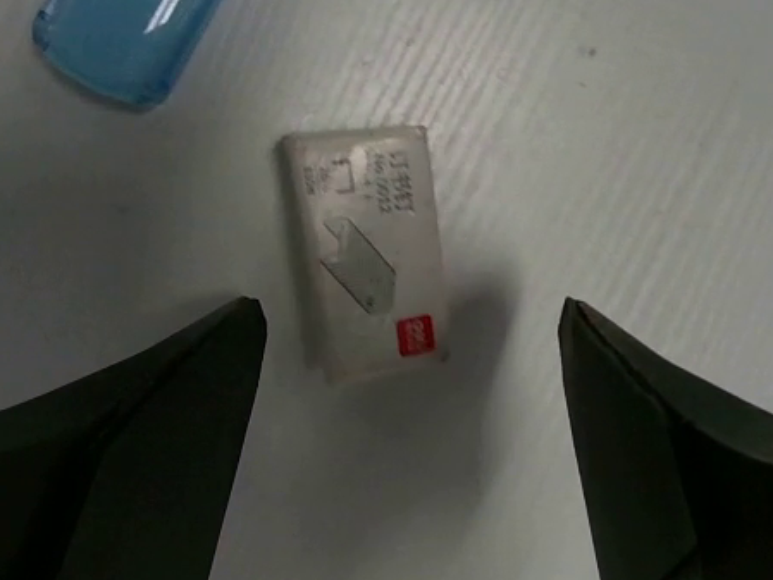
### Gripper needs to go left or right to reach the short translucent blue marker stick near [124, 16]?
Left, that's it.

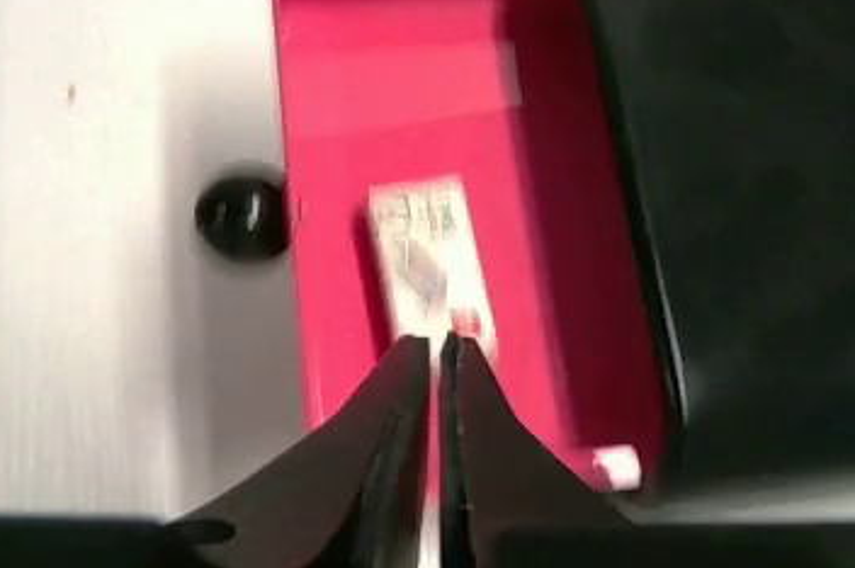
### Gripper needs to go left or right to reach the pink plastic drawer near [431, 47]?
Left, that's it.

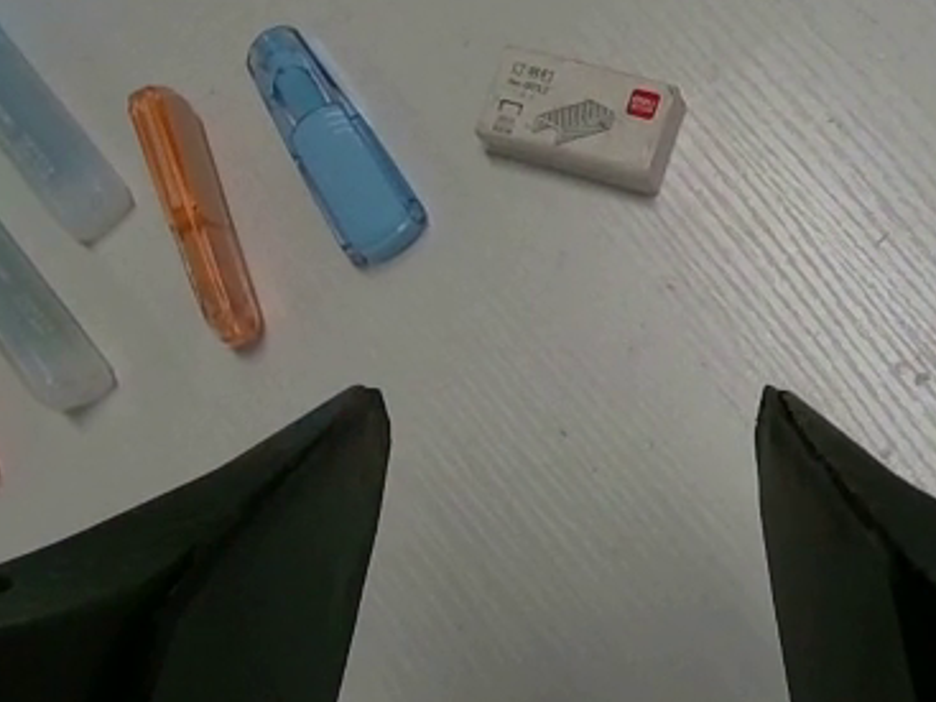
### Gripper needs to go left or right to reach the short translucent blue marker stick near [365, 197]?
Left, that's it.

